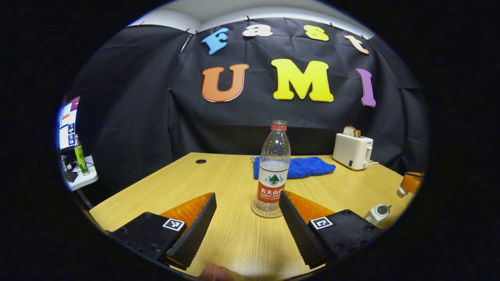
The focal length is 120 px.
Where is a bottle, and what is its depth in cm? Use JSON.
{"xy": [275, 154], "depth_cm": 20.6}
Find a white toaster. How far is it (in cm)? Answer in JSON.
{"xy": [353, 147], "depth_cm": 38.8}
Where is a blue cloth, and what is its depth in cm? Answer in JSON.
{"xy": [309, 166], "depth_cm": 42.3}
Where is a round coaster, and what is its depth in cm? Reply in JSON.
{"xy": [275, 214], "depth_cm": 21.6}
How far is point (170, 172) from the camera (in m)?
0.389
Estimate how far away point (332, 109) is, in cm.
56.0
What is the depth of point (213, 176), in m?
0.401
